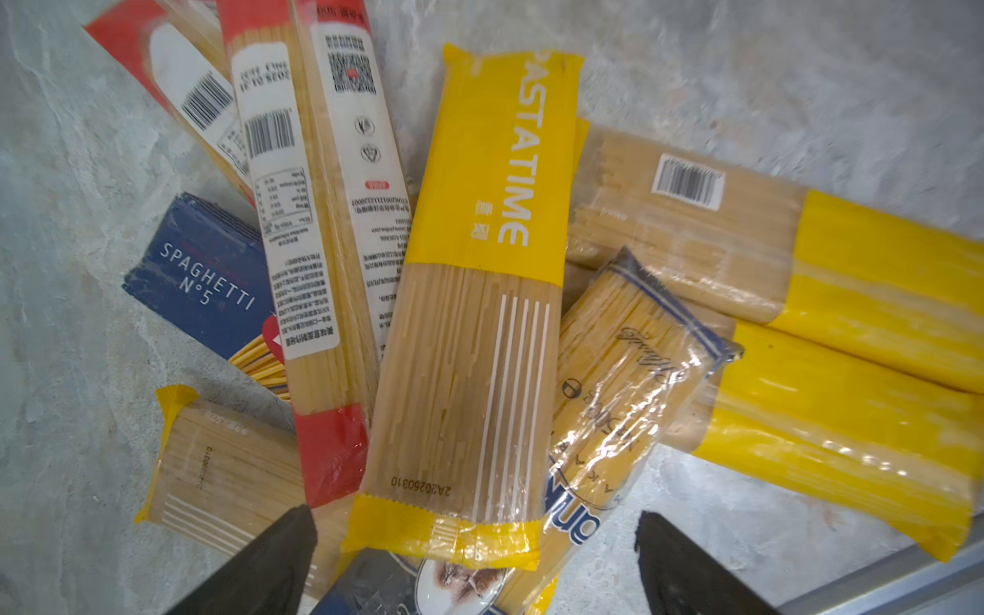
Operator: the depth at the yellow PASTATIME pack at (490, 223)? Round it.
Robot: about 0.18 meters
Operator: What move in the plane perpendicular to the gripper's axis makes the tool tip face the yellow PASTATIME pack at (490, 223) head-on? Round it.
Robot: right by 0.01 meters / up by 0.05 meters
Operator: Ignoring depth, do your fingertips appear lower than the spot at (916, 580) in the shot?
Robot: no
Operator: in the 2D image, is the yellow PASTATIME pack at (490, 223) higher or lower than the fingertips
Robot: higher
